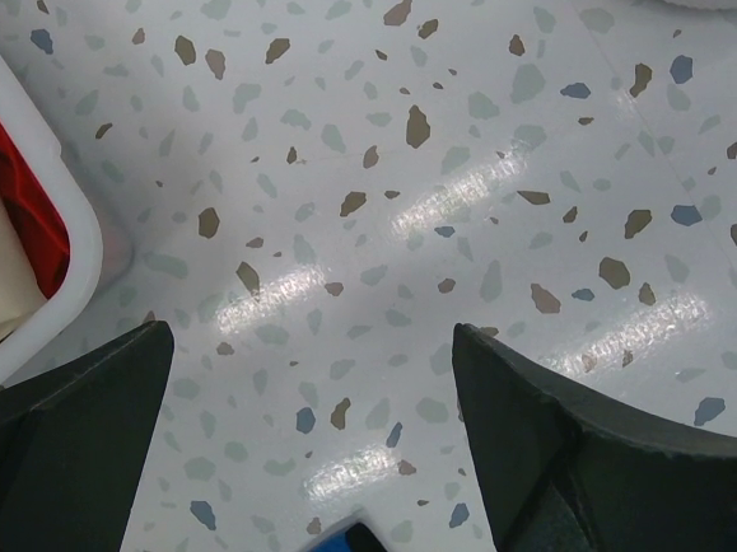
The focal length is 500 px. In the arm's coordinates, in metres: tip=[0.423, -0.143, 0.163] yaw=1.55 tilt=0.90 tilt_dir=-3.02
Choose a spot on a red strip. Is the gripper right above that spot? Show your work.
Red strip: pixel (18, 196)
Going straight down, the gripper lands at: (365, 304)
Gap right in the picture ≈ -0.146 m
Gap up in the picture ≈ 0.052 m
Picture right, in the arm's axes = (cos(yaw), sin(yaw)) = (cos(1.55), sin(1.55)) = (0.021, 1.000)
Picture up, in the arm's axes = (-sin(yaw), cos(yaw)) = (-1.000, 0.021)
Move = gap right × picture right + gap up × picture up = -0.146 × (0.021, 1.000) + 0.052 × (-1.000, 0.021) = (-0.055, -0.145) m
Goal = tip + move = (0.423, -0.143) + (-0.055, -0.145) = (0.368, -0.288) m
Distance to move = √((-0.055)² + (-0.145)²) = 0.155 m
Lined up (within 0.02 m)? 0.155 ≥ 0.02, so no
